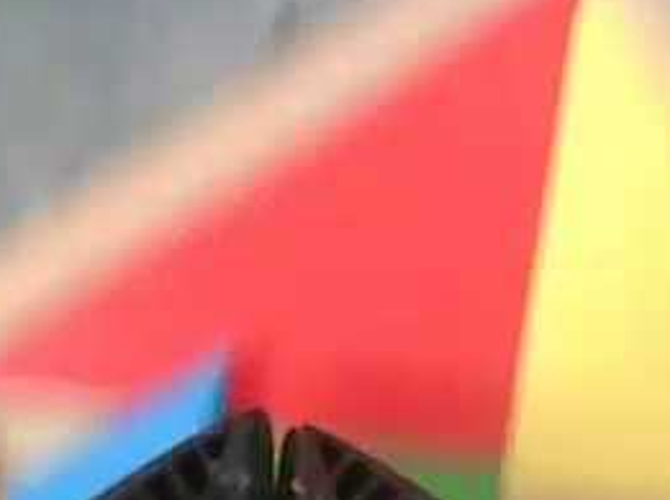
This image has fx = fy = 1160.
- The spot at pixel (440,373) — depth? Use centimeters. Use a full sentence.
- The depth of the spot at pixel (440,373) is 16.2 centimeters.
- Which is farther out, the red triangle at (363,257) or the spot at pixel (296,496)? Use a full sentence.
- Comparing the spot at pixel (296,496) and the red triangle at (363,257), the more distant object is the red triangle at (363,257).
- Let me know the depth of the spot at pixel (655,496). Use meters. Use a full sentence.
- The spot at pixel (655,496) lies at roughly 0.166 meters from the camera.
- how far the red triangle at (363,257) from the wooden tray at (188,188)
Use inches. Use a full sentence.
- Measured point to point, the red triangle at (363,257) and the wooden tray at (188,188) are 1.0 inches apart.
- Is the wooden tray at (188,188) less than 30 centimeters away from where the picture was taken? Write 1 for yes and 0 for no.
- 1
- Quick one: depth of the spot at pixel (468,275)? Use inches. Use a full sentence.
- The depth of the spot at pixel (468,275) is 6.4 inches.
